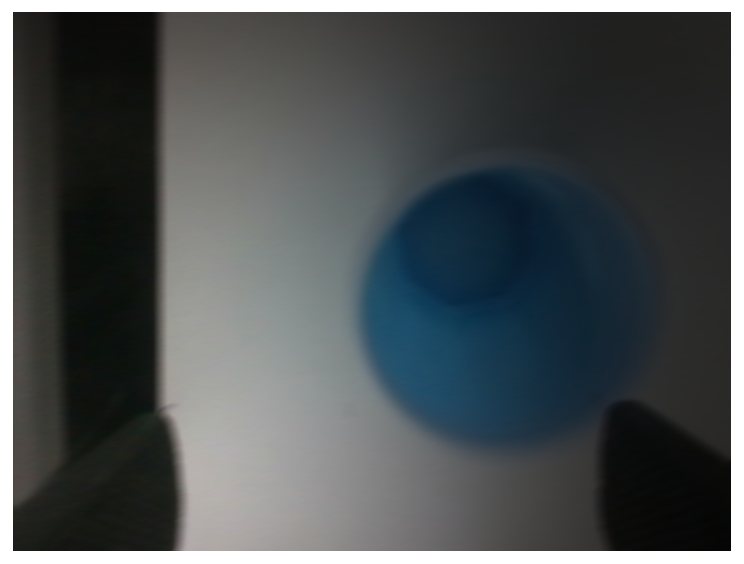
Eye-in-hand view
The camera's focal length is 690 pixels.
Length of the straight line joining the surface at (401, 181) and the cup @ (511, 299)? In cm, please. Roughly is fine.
Approximately 5 centimetres

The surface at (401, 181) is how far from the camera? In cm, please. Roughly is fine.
Approximately 23 centimetres

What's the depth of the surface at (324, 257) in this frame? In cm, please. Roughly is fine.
Approximately 23 centimetres

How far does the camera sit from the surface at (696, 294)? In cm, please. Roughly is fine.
Approximately 24 centimetres

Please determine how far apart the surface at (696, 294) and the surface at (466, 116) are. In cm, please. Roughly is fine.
Approximately 10 centimetres

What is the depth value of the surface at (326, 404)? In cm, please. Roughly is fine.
Approximately 24 centimetres

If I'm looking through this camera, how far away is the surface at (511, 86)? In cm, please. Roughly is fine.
Approximately 22 centimetres

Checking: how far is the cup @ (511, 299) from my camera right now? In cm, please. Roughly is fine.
Approximately 23 centimetres

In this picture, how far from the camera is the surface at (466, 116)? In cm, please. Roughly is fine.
Approximately 22 centimetres

